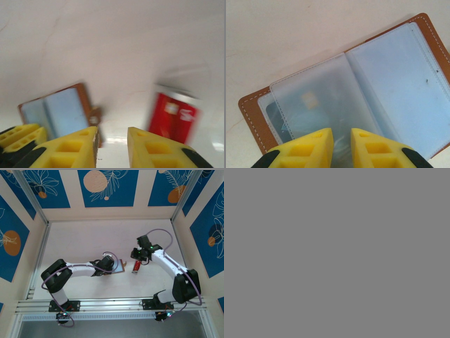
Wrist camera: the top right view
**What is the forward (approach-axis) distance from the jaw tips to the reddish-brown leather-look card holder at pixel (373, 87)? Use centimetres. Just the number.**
3.2

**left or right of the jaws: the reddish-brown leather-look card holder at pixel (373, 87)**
right

